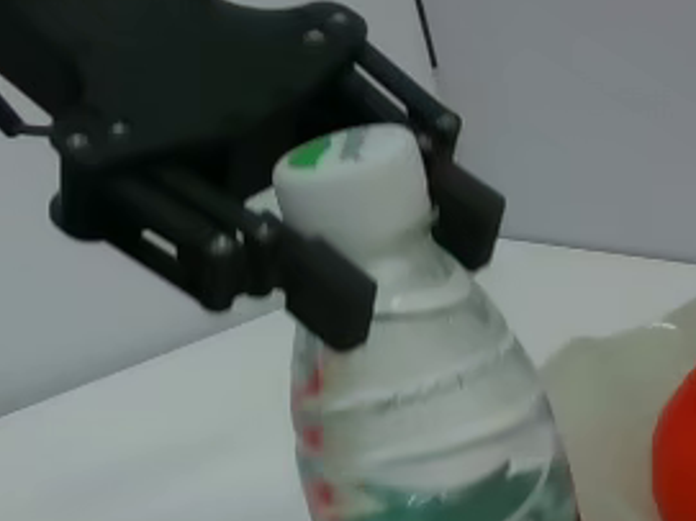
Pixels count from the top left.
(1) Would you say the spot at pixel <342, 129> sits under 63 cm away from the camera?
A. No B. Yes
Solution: B
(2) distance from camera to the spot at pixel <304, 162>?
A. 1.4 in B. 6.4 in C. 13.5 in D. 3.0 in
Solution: C
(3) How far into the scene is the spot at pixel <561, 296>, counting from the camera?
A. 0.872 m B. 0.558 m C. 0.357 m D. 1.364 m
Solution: A
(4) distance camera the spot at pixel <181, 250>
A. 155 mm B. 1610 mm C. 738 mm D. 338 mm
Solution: D
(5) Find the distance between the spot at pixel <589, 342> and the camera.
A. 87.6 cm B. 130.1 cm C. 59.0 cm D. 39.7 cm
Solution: C
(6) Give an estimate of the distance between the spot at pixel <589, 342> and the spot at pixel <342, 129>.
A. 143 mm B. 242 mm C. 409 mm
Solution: B
